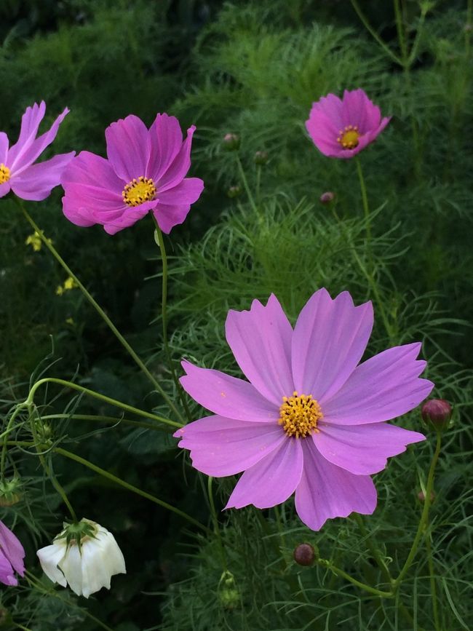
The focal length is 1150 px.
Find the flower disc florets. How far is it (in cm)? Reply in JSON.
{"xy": [299, 415], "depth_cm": 37.1}
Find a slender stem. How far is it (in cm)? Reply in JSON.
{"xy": [102, 313], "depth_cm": 37.6}
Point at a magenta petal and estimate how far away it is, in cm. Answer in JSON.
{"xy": [362, 445], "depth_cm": 35.0}
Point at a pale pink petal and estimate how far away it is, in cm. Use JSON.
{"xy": [328, 343], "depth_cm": 37.5}
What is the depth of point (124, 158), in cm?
41.8
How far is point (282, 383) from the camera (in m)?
0.379
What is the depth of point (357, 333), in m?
0.372
